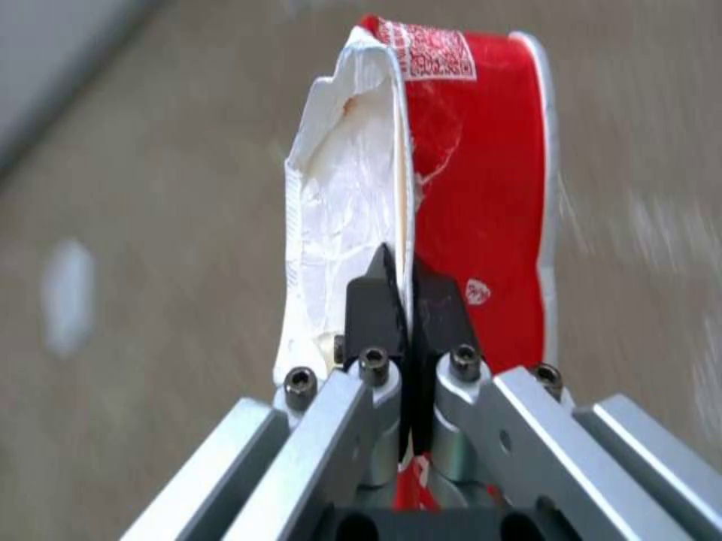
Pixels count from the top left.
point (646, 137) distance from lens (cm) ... 43.6
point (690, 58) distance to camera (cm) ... 46.0
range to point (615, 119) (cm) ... 46.4
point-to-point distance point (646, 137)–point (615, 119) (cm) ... 4.2
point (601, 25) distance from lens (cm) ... 55.1
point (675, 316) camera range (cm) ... 34.0
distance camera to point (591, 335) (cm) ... 36.2
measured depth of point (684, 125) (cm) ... 42.3
